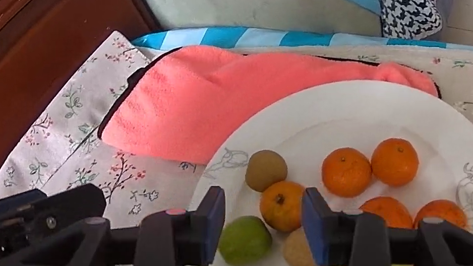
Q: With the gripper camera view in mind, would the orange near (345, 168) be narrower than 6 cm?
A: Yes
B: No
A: A
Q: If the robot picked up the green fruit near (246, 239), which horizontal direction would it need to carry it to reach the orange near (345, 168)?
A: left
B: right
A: B
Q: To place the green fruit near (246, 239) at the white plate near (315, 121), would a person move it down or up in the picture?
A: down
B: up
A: B
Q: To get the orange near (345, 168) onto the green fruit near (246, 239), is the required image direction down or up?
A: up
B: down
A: B
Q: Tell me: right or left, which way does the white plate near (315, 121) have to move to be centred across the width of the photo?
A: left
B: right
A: A
